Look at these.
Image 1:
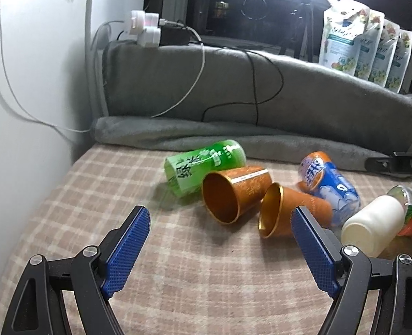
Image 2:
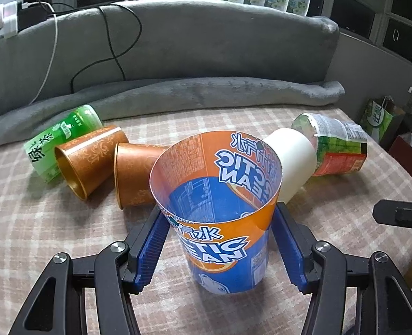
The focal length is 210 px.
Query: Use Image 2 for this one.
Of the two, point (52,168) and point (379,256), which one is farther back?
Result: point (52,168)
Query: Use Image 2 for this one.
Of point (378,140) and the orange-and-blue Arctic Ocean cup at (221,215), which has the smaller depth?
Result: the orange-and-blue Arctic Ocean cup at (221,215)
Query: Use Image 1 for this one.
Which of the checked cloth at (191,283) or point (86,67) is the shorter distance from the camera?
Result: the checked cloth at (191,283)
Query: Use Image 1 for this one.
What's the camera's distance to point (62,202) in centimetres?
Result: 26 cm
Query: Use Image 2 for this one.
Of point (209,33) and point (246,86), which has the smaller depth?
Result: point (209,33)
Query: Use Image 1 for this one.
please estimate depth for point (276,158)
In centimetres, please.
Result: 40 cm
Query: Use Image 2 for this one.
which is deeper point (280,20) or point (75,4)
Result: point (75,4)
